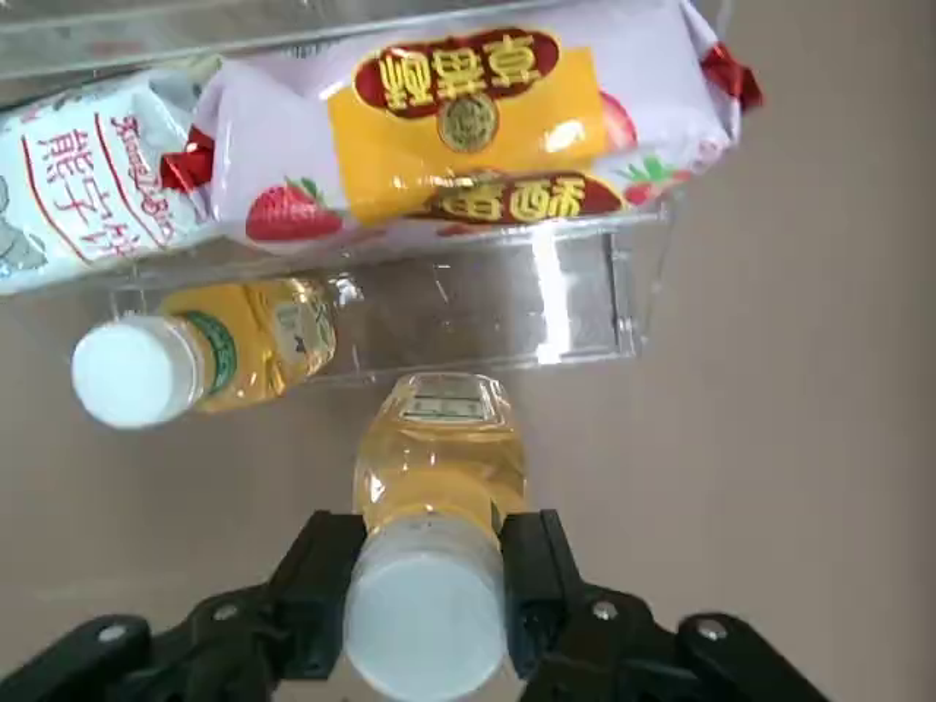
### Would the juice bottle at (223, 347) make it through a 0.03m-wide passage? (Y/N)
N.

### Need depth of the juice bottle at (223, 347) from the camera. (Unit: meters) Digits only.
0.234

